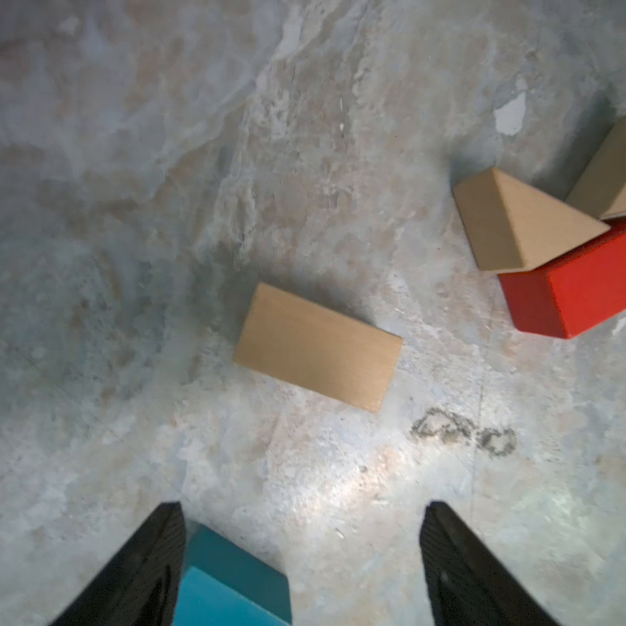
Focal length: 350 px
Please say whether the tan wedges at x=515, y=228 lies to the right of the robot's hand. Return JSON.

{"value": true}

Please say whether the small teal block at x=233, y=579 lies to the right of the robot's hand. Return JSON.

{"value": false}

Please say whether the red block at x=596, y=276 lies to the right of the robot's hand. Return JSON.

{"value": true}

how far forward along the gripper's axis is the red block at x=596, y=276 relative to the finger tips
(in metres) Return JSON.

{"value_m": 0.073}

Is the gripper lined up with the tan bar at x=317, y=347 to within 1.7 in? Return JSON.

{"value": true}

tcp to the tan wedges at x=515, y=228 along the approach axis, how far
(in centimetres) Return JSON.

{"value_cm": 7.5}

